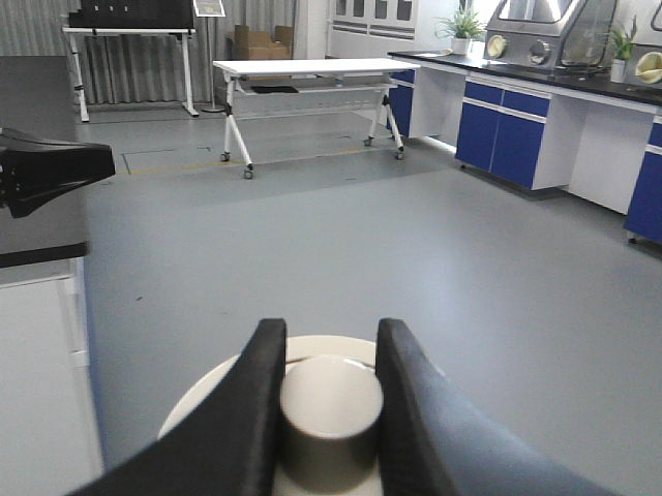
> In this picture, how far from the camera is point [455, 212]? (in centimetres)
309.8
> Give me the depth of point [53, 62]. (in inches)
110.2
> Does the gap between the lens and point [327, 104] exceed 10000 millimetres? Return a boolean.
false
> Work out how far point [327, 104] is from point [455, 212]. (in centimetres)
140.6
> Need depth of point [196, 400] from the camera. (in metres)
0.159
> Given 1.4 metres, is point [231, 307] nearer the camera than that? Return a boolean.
false
